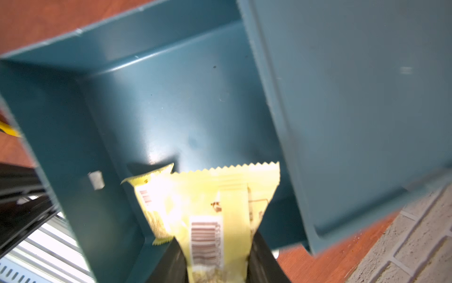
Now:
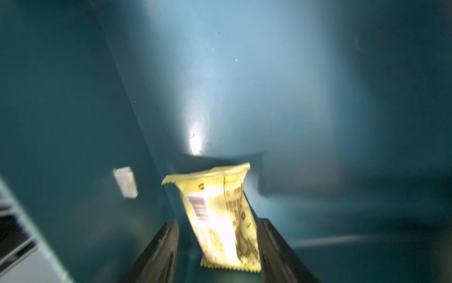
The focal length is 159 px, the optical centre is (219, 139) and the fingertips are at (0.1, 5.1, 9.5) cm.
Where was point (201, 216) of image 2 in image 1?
[148, 202]
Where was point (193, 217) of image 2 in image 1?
[144, 205]
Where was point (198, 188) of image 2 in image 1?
[144, 182]
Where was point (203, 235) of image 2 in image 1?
[151, 217]
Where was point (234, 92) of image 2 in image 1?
[163, 125]
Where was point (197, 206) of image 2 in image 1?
[144, 195]
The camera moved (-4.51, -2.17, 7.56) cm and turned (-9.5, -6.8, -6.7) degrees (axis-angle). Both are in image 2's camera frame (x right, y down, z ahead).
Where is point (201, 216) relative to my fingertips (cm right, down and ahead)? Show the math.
Match in image 1: (148, 202)
Lens distortion: small
Corrected for the turn = (148, 202) rotated by (9.5, 6.8, 6.7) degrees = (167, 164)
Shift in y = 164 - 216 = -52 px
Pixels from centre = 164 - 139 = 25 px
Depth = (focal length * move down - pixels from centre * move ahead) / shift = (159 * (-2.17) - 25 * 7.56) / (-52) = (-345.03 - 189) / (-52) = -534.03 / (-52) = 10.3 cm
Right of the camera ~ -1.2 cm
Down from the camera ~ 4.6 cm
From the fingertips = (right, down, depth) - fingertips = (-1.2, 4.6, 10.3) - (0.1, 5.1, 9.5) = (-1.3, -0.5, 0.8) cm
Is that point where the fingertips would close? maybe
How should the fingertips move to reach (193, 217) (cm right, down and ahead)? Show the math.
Match in image 1: (144, 205)
Lens distortion: small
Corrected for the turn = (144, 205) rotated by (9.5, 6.8, 6.7) degrees = (164, 166)
Shift in y = 166 - 217 = -51 px
Pixels from centre = 166 - 139 = 27 px
Depth = (focal length * move down - pixels from centre * move ahead) / shift = (159 * (-2.17) - 27 * 7.56) / (-51) = (-345.03 - 204.12) / (-51) = -549.15 / (-51) = 10.8 cm
Right of the camera ~ -1.7 cm
Down from the camera ~ 4.9 cm
From the fingertips = (right, down, depth) - fingertips = (-1.7, 4.9, 10.8) - (0.1, 5.1, 9.5) = (-1.8, -0.2, 1.3) cm
Is that point where the fingertips would close? maybe
